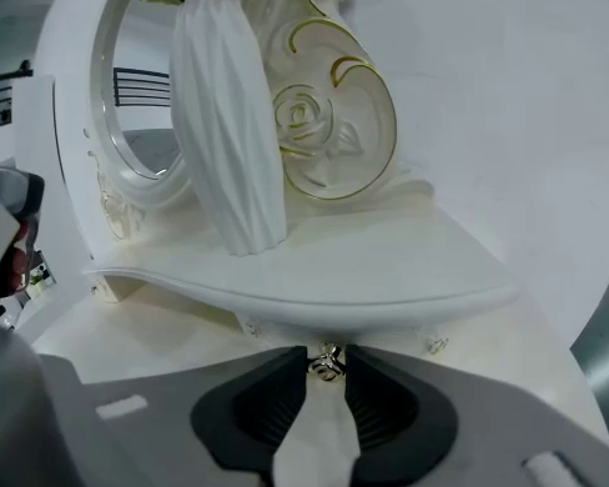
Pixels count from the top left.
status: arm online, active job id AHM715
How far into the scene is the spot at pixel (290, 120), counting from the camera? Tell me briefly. About 6.0 in.
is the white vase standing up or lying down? it's standing upright on the shelf.
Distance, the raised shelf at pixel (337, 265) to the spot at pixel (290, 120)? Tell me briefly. Estimated: 5.3 in.
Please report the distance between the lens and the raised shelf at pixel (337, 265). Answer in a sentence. It's about 4.2 in away.
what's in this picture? a gripper is reaching toward an ornate white dresser with gold trim, where a ridged white vase stands on a raised shelf in front of an oval mirror.
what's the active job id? the active job id is AHM715.
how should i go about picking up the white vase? grip it gently around its body and lift it straight up so it doesn't knock the mirror or the carved panel.
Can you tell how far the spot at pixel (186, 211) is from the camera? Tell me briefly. Somewhere near 10.8 in.
